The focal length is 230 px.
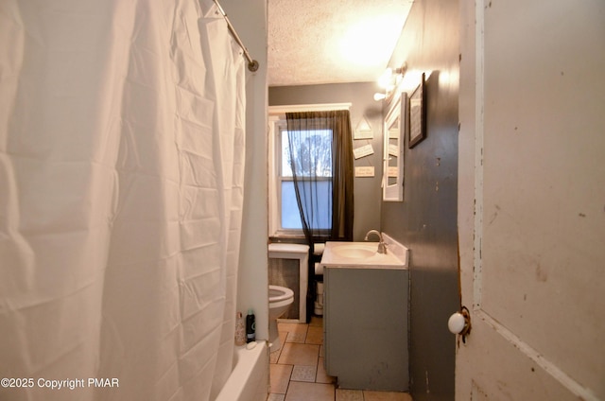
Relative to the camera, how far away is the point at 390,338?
5.10 feet

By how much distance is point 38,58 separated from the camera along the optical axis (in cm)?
41

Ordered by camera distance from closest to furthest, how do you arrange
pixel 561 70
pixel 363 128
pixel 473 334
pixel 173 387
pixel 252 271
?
pixel 561 70 < pixel 473 334 < pixel 173 387 < pixel 252 271 < pixel 363 128

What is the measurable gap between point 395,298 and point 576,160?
144 cm

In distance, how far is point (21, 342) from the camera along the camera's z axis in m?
0.38

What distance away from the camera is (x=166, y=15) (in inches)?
25.8

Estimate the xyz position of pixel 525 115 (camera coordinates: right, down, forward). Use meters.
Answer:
(0.40, -0.15, 0.42)

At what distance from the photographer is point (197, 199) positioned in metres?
0.80

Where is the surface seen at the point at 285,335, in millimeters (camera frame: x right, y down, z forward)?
(-166, 1282, 2205)

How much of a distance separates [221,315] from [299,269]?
1.59 meters

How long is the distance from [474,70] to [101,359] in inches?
43.3

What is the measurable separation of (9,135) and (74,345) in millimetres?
386

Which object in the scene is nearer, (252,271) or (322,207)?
(252,271)

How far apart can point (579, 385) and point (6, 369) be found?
0.85 m

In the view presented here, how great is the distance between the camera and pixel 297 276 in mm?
2467

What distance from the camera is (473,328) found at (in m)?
0.57

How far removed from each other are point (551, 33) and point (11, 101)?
34.8 inches

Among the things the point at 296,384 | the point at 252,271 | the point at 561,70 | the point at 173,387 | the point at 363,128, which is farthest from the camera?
the point at 363,128

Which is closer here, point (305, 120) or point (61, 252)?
point (61, 252)

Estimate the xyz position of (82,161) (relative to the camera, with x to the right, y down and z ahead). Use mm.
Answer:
(-414, -74, 437)

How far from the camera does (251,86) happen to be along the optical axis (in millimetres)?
1304

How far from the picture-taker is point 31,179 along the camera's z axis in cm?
40
